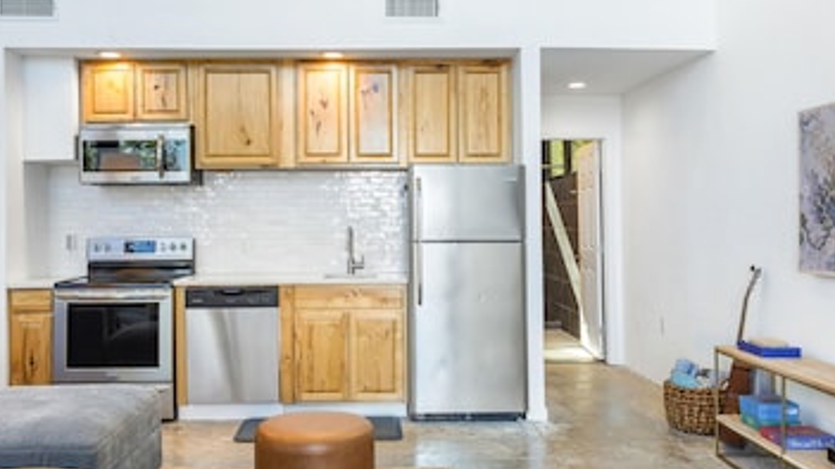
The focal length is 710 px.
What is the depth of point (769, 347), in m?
3.67
